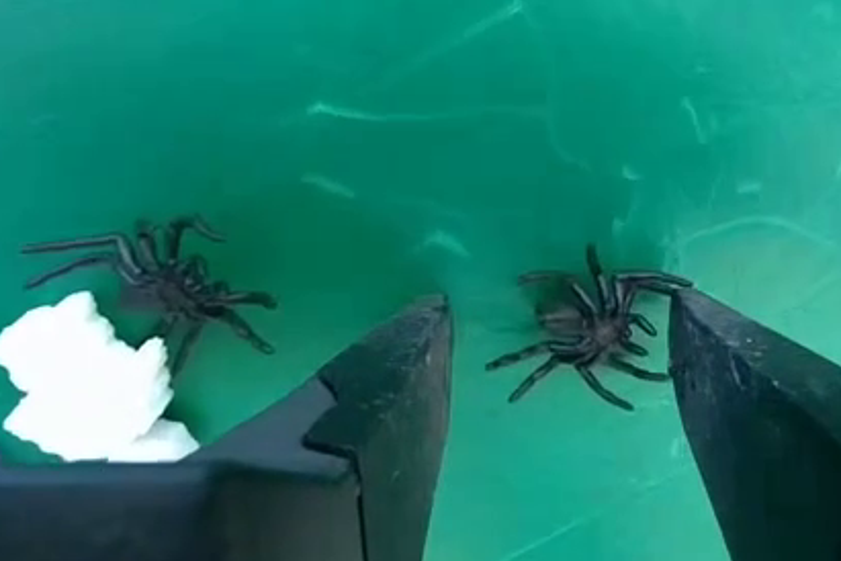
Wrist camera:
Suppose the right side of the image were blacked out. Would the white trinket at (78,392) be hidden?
no
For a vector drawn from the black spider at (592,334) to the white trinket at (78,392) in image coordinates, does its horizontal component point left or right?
left
